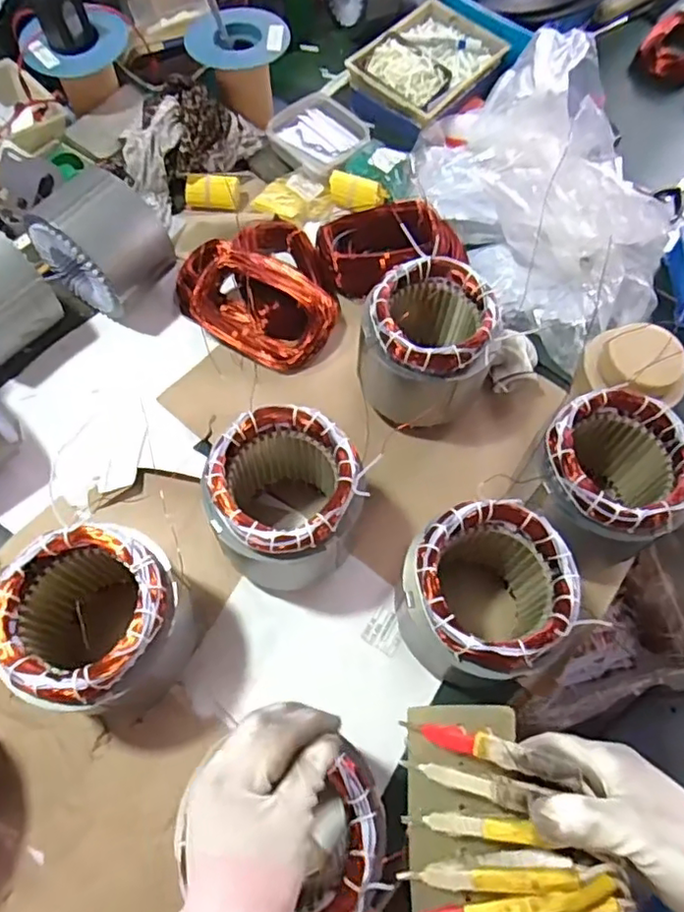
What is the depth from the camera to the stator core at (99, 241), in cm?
78.0
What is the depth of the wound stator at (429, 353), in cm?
70.8
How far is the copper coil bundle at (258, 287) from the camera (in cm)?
80.8
